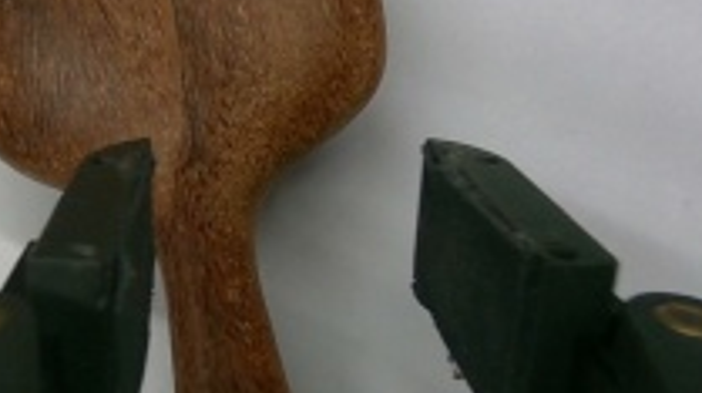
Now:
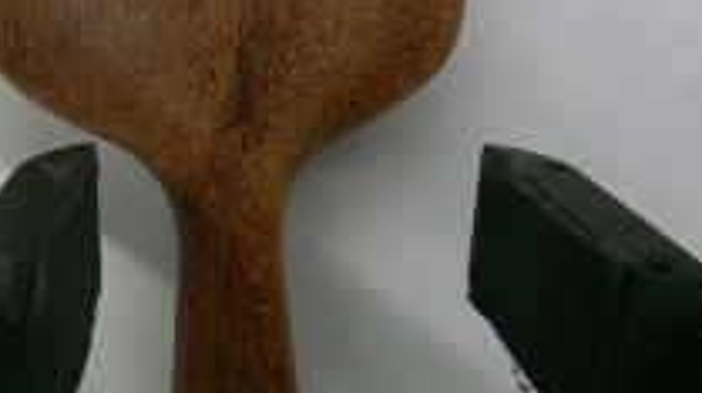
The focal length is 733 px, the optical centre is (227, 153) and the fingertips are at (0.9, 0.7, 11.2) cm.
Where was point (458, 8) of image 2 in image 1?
[378, 37]
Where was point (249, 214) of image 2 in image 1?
[217, 241]
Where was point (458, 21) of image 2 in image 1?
[380, 48]
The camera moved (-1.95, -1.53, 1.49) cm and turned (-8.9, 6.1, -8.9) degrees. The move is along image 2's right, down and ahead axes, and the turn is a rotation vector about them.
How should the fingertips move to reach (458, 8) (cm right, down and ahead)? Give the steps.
In image 1: (378, 37)
Lens distortion: small
Corrected for the turn = (378, 37) rotated by (8.9, -6.1, 8.9) degrees = (327, -61)
Shift in x = 327 - 458 = -131 px
Pixels from centre = 327 - 227 = 100 px
Depth = (focal length · move right - pixels from centre · move ahead) / shift = (733 · (-1.95) - 100 · 1.49) / (-131) = (-1429.35 - 149) / (-131) = -1578.35 / (-131) = 12.0 cm
Right of the camera = (x - centre x) · depth / focal length = (458 - 227) · 12.0 / 733 = 3.8 cm
Down from the camera = (y - centre y) · depth / focal length = (8 - 153) · 12.0 / 733 = -2.4 cm
Offset = (right, down, depth) - fingertips = (3.8, -2.4, 12.0) - (0.9, 0.7, 11.2) = (2.9, -3.1, 0.8) cm
If I closed now, would that point be between the fingertips? no
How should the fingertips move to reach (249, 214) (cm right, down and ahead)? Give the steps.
In image 1: (217, 241)
Lens distortion: small
Corrected for the turn = (217, 241) rotated by (8.9, -6.1, 8.9) degrees = (134, 119)
Shift in x = 134 - 249 = -115 px
Pixels from centre = 134 - 227 = -93 px
Depth = (focal length · move right - pixels from centre · move ahead) / shift = (733 · (-1.95) - (-93) · 1.49) / (-115) = (-1429.35 - (-138.57)) / (-115) = -1290.78 / (-115) = 11.2 cm
Right of the camera = (x - centre x) · depth / focal length = (249 - 227) · 11.2 / 733 = 0.3 cm
Down from the camera = (y - centre y) · depth / focal length = (214 - 153) · 11.2 / 733 = 0.9 cm
Offset = (right, down, depth) - fingertips = (0.3, 0.9, 11.2) - (0.9, 0.7, 11.2) = (-0.6, 0.2, 0.0) cm
If I closed now, would that point be between the fingertips? yes
